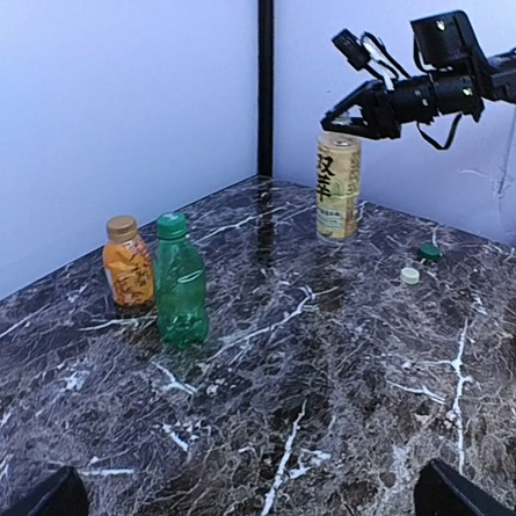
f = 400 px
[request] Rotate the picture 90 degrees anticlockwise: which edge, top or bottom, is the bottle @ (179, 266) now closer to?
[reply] bottom
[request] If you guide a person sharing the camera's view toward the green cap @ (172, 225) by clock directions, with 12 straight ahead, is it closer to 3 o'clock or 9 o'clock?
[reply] 9 o'clock
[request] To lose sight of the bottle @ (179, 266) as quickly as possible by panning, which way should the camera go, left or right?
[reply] right
